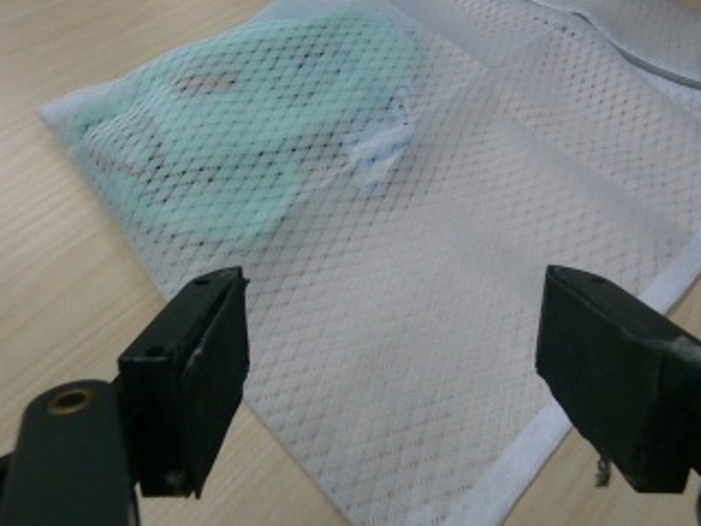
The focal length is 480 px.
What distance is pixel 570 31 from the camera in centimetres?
31.5

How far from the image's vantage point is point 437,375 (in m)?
0.18

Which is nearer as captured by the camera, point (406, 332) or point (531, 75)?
point (406, 332)

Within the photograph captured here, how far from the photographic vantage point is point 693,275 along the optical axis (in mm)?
204

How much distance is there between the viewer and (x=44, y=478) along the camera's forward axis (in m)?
0.05

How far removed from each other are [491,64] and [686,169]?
0.12 m

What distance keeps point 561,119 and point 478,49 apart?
0.08 m

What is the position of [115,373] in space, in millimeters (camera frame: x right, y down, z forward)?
(-89, 42, 179)

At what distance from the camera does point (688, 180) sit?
0.24 m

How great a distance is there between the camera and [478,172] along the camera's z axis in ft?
0.78

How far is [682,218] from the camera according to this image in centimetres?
22.4

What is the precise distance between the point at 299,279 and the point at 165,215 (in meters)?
0.07

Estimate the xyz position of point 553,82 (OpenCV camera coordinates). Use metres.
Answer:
(0.122, -0.109, 0.283)

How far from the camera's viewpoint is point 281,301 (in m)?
0.20

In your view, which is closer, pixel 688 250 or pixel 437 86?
pixel 688 250

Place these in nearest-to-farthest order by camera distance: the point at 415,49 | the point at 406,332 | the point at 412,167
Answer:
the point at 406,332
the point at 412,167
the point at 415,49

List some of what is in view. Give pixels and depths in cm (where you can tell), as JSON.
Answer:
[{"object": "mesh", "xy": [386, 329]}, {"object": "green garment", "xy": [255, 141], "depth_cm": 23.5}]
